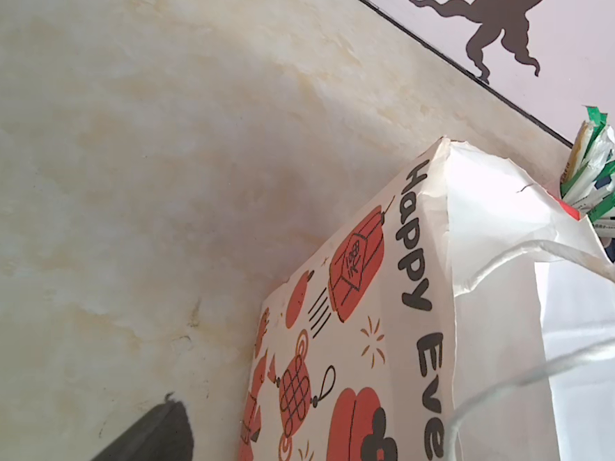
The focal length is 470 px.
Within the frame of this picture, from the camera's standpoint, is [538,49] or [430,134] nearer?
[430,134]

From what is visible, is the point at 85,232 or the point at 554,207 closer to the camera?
the point at 554,207

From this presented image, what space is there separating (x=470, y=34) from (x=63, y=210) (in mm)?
592

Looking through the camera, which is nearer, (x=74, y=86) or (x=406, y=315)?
(x=406, y=315)

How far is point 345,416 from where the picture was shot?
232 mm

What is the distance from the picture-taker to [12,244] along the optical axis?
368 mm

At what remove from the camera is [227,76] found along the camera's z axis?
0.490 m

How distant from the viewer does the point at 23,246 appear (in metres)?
0.370

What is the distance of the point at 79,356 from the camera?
0.361 metres

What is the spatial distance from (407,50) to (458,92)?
9.7 centimetres

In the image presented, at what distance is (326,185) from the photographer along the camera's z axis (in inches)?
19.47

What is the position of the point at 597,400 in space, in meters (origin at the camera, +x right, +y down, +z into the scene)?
(0.151, 0.083, 0.229)

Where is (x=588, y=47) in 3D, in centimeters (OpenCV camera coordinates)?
(44.8, -27.3, 64.8)

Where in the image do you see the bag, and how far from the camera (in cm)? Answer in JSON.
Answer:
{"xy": [367, 418], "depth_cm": 21.5}

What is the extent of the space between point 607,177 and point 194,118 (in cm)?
40.6

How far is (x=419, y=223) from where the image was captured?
7.72 inches

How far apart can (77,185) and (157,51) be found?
5.83 inches

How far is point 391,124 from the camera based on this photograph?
0.565 m
